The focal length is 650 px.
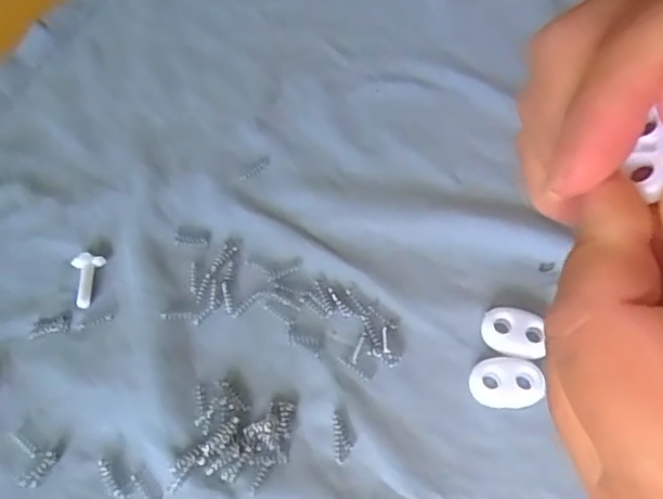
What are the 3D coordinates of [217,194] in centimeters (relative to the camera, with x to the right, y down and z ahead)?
(-4.2, -2.0, 24.3)

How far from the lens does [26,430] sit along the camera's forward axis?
0.673 ft

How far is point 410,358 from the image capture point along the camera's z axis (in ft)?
0.690

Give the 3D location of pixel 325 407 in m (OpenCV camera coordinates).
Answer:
(-0.002, 0.049, 0.203)

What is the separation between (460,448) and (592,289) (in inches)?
3.74

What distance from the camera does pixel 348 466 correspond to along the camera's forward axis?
0.639ft

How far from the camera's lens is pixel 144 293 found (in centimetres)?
22.3

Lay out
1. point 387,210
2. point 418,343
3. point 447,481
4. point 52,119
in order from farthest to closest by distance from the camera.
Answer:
point 52,119, point 387,210, point 418,343, point 447,481

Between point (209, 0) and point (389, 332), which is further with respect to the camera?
point (209, 0)

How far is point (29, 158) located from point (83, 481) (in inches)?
5.07

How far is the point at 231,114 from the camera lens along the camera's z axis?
0.861ft

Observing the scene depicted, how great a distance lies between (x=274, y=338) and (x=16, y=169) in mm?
126

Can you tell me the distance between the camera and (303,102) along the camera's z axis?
0.866 ft

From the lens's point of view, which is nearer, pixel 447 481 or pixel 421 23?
pixel 447 481

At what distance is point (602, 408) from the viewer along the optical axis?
110 millimetres

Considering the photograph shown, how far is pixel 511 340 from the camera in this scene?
0.678 ft

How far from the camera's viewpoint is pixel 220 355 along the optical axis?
8.42 inches

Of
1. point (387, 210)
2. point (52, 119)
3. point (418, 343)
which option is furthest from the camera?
point (52, 119)

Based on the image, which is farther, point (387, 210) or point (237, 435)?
point (387, 210)

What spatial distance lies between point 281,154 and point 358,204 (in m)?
0.038

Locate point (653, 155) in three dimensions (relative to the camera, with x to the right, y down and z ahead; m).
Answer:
(0.066, -0.019, 0.134)

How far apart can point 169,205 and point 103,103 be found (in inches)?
2.53

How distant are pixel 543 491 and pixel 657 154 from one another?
4.13 inches
